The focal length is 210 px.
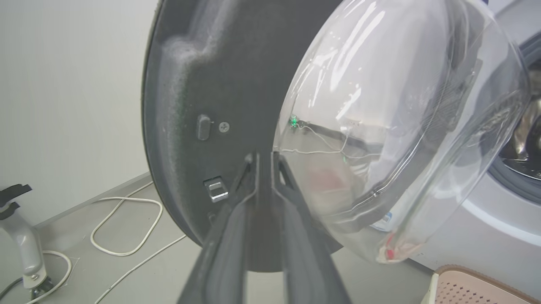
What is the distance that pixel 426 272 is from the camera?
0.550 meters

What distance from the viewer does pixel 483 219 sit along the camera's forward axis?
418 millimetres

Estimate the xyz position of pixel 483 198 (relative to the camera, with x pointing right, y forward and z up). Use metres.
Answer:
(0.448, 0.412, -0.108)

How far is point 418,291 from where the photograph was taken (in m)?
0.521

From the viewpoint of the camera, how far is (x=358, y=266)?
596 millimetres

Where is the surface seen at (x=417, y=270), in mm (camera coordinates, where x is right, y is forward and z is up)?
(418, 566, -349)

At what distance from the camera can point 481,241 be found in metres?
0.432

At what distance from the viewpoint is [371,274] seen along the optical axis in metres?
0.575

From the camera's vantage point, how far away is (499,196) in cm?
39.2

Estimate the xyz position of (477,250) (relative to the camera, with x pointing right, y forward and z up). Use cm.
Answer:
(47.3, 44.3, -23.6)

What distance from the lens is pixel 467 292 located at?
1.389ft

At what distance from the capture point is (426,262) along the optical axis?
1.759ft
